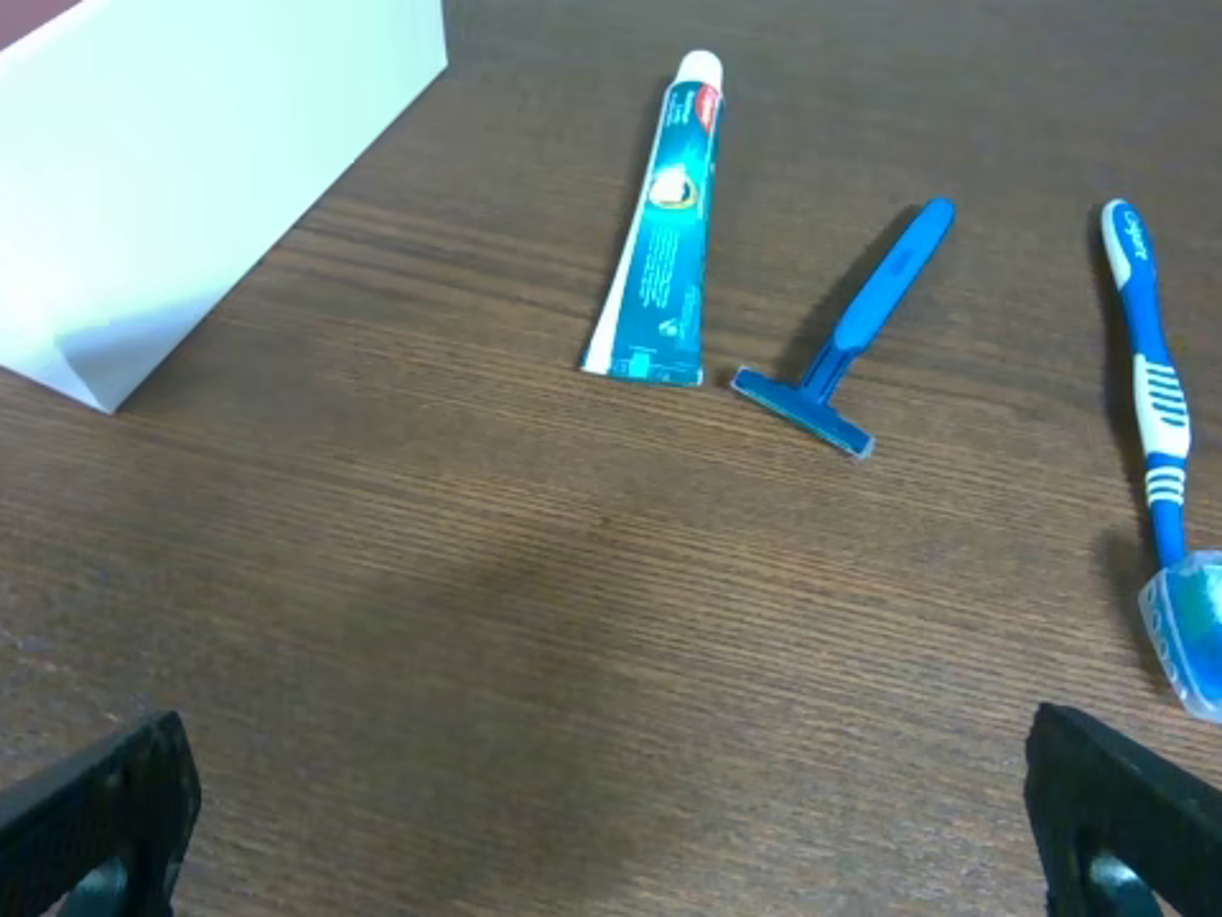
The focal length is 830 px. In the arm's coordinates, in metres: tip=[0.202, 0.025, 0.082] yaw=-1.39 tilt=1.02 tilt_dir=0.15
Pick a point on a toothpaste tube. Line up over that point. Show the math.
Toothpaste tube: pixel (645, 334)
Going straight down, the gripper lands at: (565, 870)
Error right in the image ≈ 0.020 m
Error up in the image ≈ 0.141 m
Image right, in the arm's axes = (cos(yaw), sin(yaw)) = (cos(-1.39), sin(-1.39)) = (0.180, -0.984)
Image up, in the arm's axes = (-sin(yaw), cos(yaw)) = (0.984, 0.180)
Move = error right × image right + error up × image up = 0.020 × (0.180, -0.984) + 0.141 × (0.984, 0.180) = (0.142, 0.006) m
Target = tip + move = (0.202, 0.025) + (0.142, 0.006) = (0.344, 0.031) m
Distance to move = √(0.142² + 0.006²) = 0.142 m
Lined up already (within 0.02 m)? 0.142 ≥ 0.02, so no
